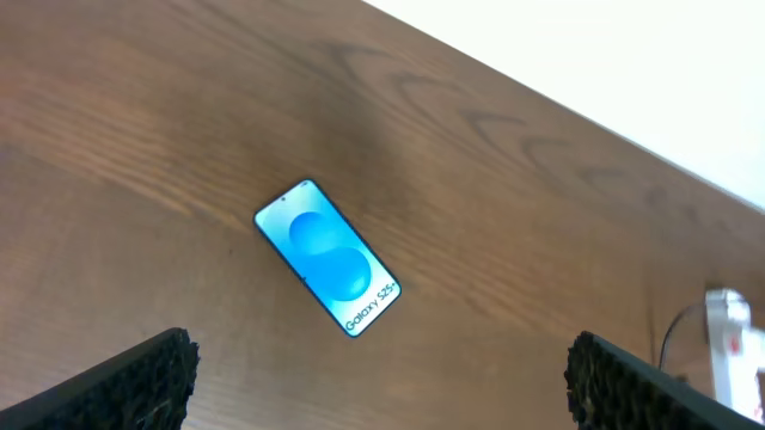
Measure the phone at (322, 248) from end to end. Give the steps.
Actual size ≈ 15.4 cm
Endpoints: (280, 197), (378, 315)
Size in the image = √((378 - 280)² + (315 - 197)²) = 153 px
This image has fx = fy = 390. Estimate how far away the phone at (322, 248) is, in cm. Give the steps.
Depth = focal length · actual size / size in the image = 390 · 15.4 / 153 = 39.3 cm
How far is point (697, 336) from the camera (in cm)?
56.0
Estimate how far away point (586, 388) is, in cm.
8.7
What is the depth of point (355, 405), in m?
0.367
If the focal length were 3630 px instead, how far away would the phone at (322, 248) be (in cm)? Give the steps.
Depth = focal length · actual size / size in the image = 3630 · 15.4 / 153 = 365.4 cm
